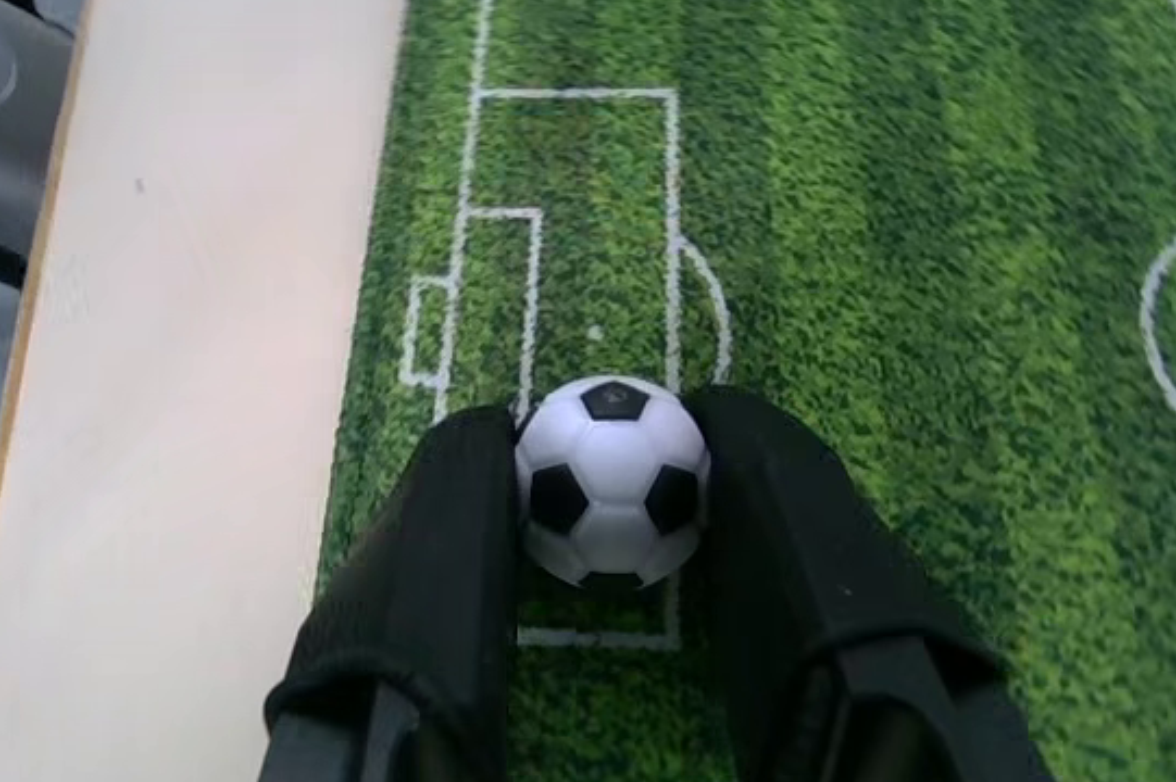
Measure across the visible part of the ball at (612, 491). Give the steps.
Actual span ≈ 1.9 cm
Edges: (612, 376), (612, 574)
Apparent span = 574 − 376 = 198 px
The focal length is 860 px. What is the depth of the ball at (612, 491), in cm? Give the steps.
Depth = focal length × actual span / apparent span = 860 × 1.9 / 198 = 8.3 cm
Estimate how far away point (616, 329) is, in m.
0.106
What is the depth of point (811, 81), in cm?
11.7
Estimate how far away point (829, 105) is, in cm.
11.5
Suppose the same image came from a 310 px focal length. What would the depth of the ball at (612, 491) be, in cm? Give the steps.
Depth = focal length × actual span / apparent span = 310 × 1.9 / 198 = 3.0 cm
